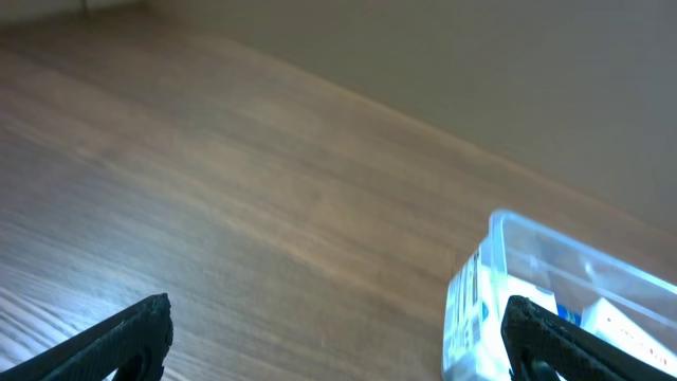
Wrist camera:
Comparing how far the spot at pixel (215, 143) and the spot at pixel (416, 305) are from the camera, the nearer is the spot at pixel (416, 305).
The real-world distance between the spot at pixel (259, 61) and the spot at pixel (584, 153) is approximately 56.0 cm.
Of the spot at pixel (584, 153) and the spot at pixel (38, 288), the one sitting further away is the spot at pixel (584, 153).
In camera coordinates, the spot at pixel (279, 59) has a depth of 61.4 cm.
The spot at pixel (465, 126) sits 58.5 cm from the camera.
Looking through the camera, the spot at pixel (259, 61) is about 58.9 cm away.
